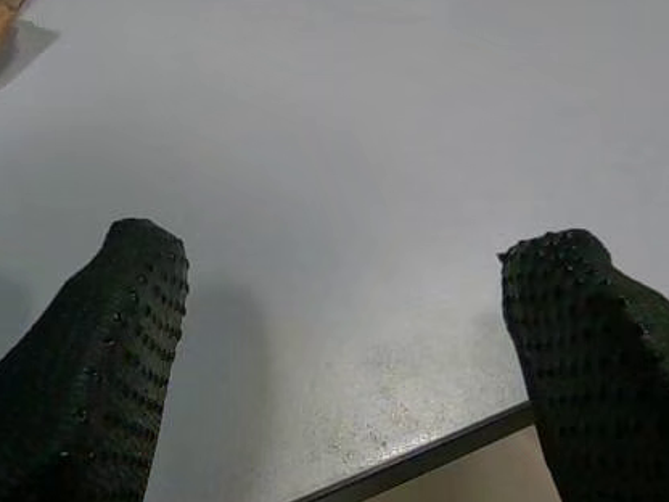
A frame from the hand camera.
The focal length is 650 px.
**Question:** What's the distance from my viewpoint to the spot at 584,317? No need to be exact. Say it as you would aloud.
**Answer:** Eight centimetres.

**Question:** Depth estimate for the spot at 135,243, please. No need to be exact. Say it as you would aloud.
**Answer:** Nine centimetres.

**Question:** What's the camera depth reading for the spot at 94,7? No need to be exact. Say it as you would aloud.
**Answer:** Twenty-five centimetres.

**Question:** Distance of the spot at 20,73 from the lens? No need to be exact. Say it as you would aloud.
**Answer:** Twenty-two centimetres.

